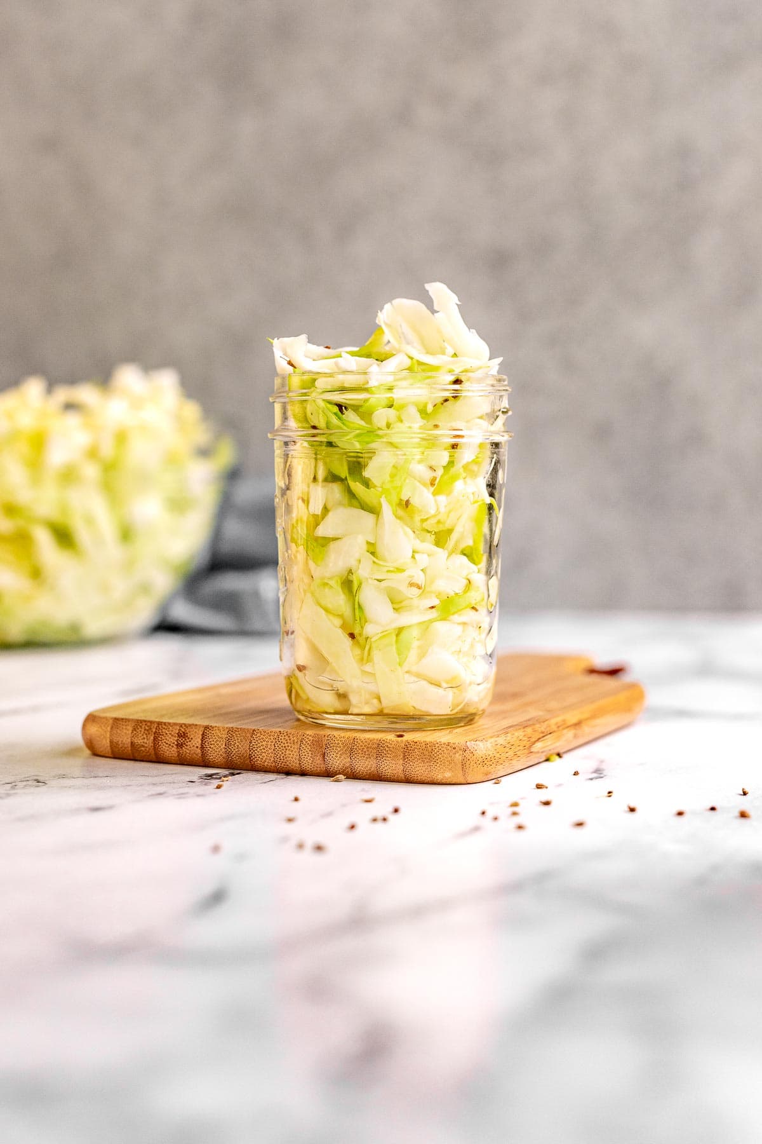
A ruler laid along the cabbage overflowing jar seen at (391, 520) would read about 13.9cm.
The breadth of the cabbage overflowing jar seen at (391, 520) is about 7.2cm.
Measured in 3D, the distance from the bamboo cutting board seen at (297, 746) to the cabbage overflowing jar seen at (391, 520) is 8.0cm.
